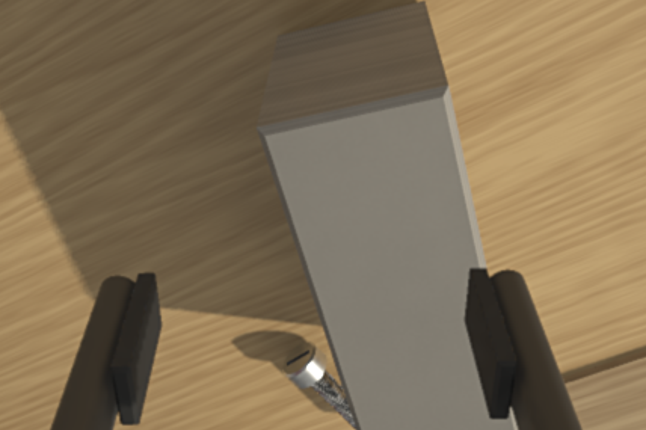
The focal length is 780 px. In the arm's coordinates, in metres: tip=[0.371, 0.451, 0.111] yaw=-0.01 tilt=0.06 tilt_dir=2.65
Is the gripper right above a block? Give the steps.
Block: pixel (385, 233)
Where the gripper would land: (320, 182)
Error right in the image ≈ 0.012 m
Error up in the image ≈ -0.011 m
Image right, in the arm's axes = (cos(yaw), sin(yaw)) = (cos(-0.01), sin(-0.01)) = (1.000, -0.010)
Image up, in the arm's axes = (-sin(yaw), cos(yaw)) = (0.010, 1.000)
Move = error right · image right + error up · image up = 0.012 · (1.000, -0.010) + (-0.011) · (0.010, 1.000) = (0.012, -0.011) m
New position = tip + move = (0.371, 0.451) + (0.012, -0.011) = (0.383, 0.440) m
Length of the move = √(0.012² + (-0.011)²) = 0.016 m
Lined up (within 0.02 m)? 0.016 < 0.02, so yes
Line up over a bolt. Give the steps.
Bolt: pixel (313, 373)
Where the gripper would land: (320, 182)
Error right in the image ≈ -0.003 m
Error up in the image ≈ -0.081 m
Image right, in the arm's axes = (cos(yaw), sin(yaw)) = (cos(-0.01), sin(-0.01)) = (1.000, -0.010)
Image up, in the arm's axes = (-sin(yaw), cos(yaw)) = (0.010, 1.000)
Move = error right · image right + error up · image up = -0.003 · (1.000, -0.010) + (-0.081) · (0.010, 1.000) = (-0.004, -0.081) m
New position = tip + move = (0.371, 0.451) + (-0.004, -0.081) = (0.367, 0.370) m
Length of the move = √((-0.004)² + (-0.081)²) = 0.081 m
Lined up already (within 0.02 m)? 0.081 ≥ 0.02, so no
